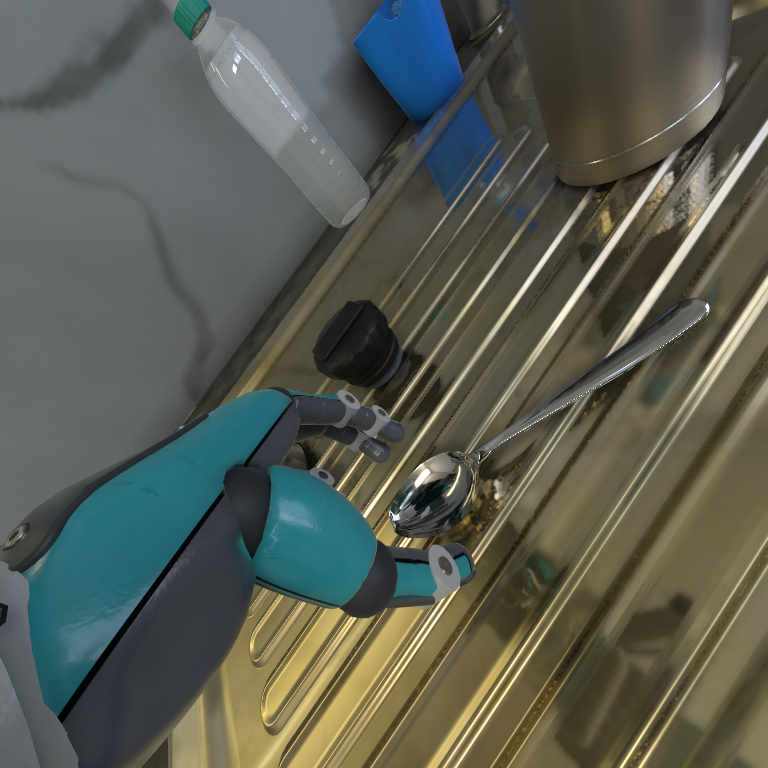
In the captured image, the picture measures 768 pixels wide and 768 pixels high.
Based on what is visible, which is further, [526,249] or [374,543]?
[526,249]

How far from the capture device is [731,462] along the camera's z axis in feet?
0.27

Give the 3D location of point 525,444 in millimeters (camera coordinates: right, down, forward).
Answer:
(56, 24, 120)

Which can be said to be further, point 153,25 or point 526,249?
point 153,25

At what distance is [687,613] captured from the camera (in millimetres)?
76

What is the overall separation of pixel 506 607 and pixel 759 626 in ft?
0.19

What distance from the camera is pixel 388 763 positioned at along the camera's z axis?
9.9 cm

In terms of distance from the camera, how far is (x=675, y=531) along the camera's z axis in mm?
84

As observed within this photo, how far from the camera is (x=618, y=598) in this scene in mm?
84

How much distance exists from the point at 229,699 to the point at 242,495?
181 mm

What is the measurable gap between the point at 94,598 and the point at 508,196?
0.25 metres

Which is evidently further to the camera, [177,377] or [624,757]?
[177,377]

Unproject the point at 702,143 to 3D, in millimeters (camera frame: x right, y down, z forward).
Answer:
(142, -107, 135)

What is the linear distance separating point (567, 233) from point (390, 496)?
16.4cm

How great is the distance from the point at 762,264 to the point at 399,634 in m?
0.18

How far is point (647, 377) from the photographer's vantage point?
0.10 metres

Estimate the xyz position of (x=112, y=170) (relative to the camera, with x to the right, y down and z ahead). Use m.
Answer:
(-0.259, -0.204, 0.289)

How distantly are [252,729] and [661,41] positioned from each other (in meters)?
0.33

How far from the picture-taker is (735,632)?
0.07m

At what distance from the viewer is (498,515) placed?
113 millimetres

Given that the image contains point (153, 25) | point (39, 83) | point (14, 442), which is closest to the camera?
point (39, 83)

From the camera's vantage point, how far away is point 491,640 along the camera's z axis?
0.10 m

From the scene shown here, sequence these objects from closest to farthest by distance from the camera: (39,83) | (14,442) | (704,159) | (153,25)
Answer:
(704,159), (39,83), (153,25), (14,442)
